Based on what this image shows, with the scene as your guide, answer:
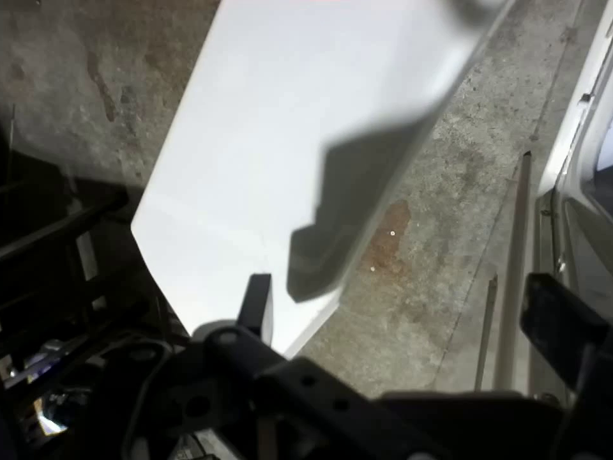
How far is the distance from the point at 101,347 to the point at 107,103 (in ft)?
2.522

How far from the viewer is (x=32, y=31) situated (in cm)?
137.9

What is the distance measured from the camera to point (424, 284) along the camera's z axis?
3.873ft

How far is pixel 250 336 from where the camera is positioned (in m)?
0.116

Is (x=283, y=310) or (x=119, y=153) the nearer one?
(x=283, y=310)

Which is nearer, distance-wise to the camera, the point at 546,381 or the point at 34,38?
the point at 546,381

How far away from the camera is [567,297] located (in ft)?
0.443

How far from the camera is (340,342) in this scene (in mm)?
1373

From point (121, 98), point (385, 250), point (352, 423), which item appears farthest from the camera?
point (121, 98)

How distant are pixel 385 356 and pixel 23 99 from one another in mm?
1379

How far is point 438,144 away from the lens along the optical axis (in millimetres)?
1024

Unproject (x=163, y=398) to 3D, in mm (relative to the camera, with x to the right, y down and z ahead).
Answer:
(-30, 36, 100)

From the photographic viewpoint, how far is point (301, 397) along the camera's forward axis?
86mm

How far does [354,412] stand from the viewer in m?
0.083

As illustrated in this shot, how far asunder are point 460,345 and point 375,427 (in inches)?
48.16

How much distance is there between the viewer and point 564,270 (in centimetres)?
34.9

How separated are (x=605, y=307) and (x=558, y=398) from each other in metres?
0.097

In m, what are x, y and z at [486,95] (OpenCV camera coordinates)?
(0.365, -0.272, 0.945)

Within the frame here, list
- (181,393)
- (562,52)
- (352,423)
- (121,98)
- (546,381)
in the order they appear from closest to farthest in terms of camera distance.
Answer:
1. (352,423)
2. (181,393)
3. (546,381)
4. (562,52)
5. (121,98)

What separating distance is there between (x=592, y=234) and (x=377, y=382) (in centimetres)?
109.9

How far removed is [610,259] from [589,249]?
0.059 feet

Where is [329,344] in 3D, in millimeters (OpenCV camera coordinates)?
(70, 343, 1394)
